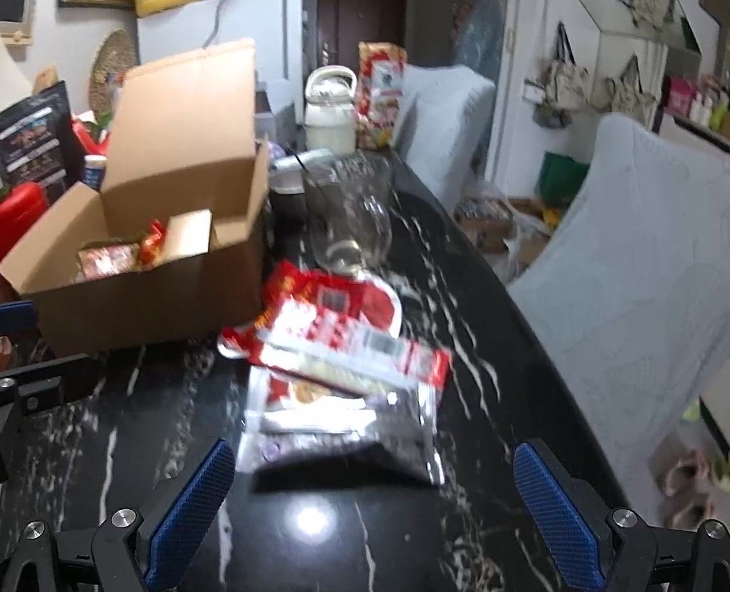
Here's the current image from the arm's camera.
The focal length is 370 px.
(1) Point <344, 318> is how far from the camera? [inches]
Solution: 10.4 inches
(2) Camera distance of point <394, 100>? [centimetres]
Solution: 71.2 centimetres
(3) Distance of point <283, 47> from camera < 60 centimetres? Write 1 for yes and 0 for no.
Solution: 0
